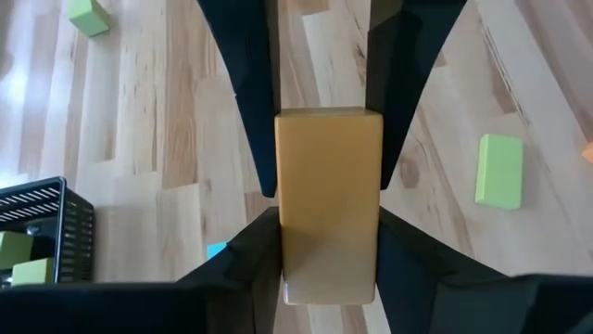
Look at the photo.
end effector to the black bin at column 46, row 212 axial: 16.5 cm
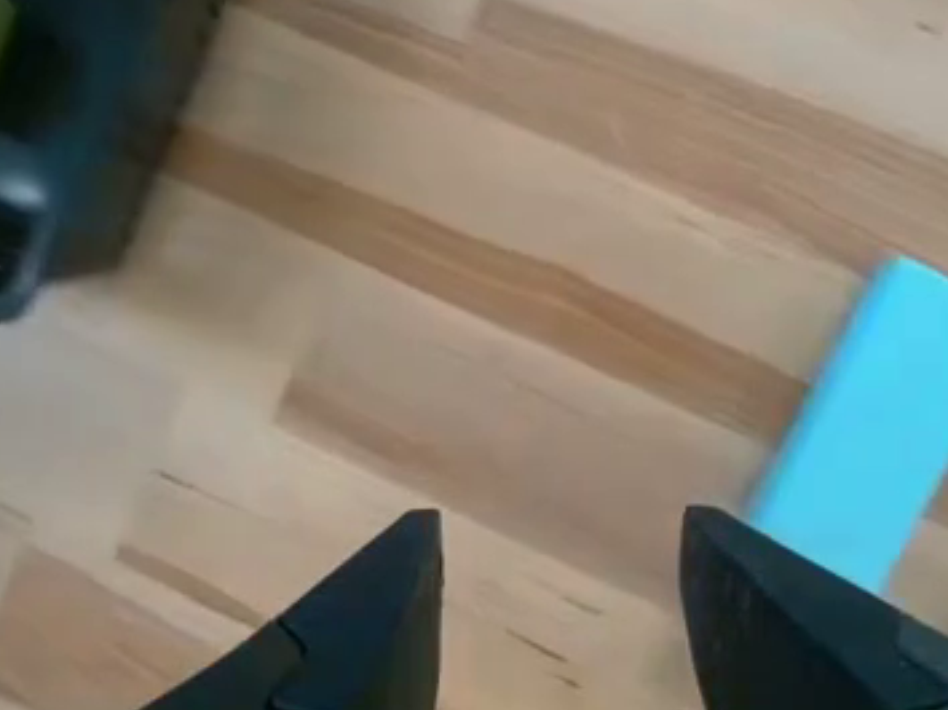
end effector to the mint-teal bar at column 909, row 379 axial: 7.8 cm
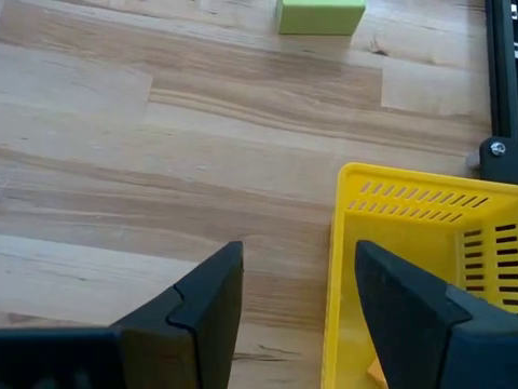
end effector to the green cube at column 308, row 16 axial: 19.3 cm
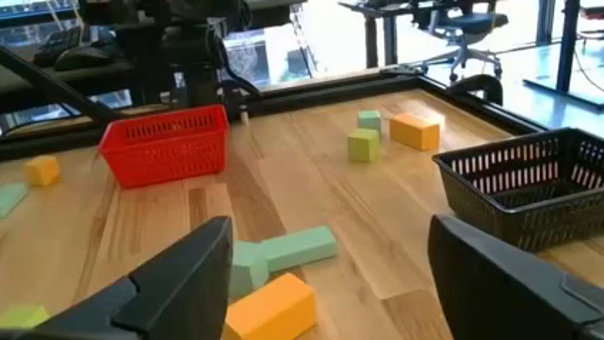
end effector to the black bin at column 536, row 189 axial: 32.0 cm
